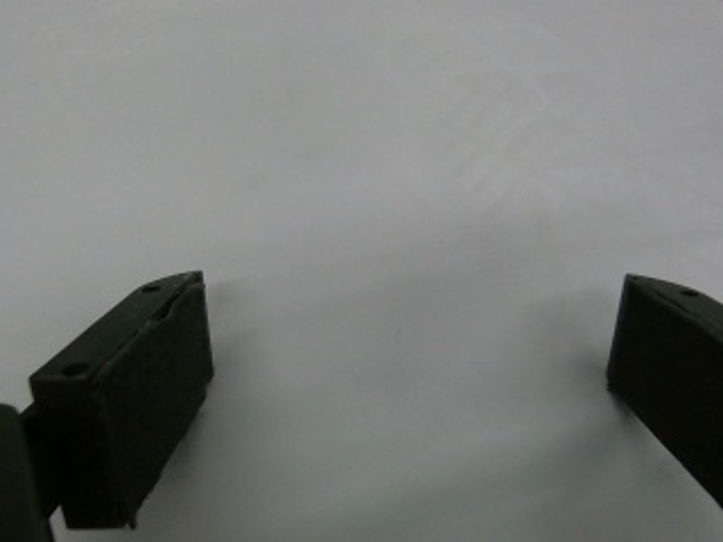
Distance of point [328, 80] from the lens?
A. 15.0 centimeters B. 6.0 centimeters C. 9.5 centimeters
A
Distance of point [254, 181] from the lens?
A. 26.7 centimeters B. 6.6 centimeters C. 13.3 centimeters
C
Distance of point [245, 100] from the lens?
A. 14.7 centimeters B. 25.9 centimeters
A
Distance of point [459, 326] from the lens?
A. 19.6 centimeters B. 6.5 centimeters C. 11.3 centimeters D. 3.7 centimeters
C
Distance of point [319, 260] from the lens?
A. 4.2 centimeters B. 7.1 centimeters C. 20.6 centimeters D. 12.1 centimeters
D
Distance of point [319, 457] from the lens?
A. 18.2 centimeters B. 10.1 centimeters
B
